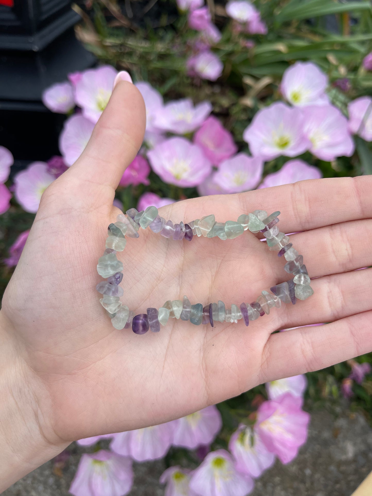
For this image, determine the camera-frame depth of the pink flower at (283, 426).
About 42.7 centimetres
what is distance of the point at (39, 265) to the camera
About 40.5 centimetres
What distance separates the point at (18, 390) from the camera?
About 41.6 centimetres
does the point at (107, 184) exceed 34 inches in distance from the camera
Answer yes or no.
No
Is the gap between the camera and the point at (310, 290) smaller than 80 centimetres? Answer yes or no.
Yes
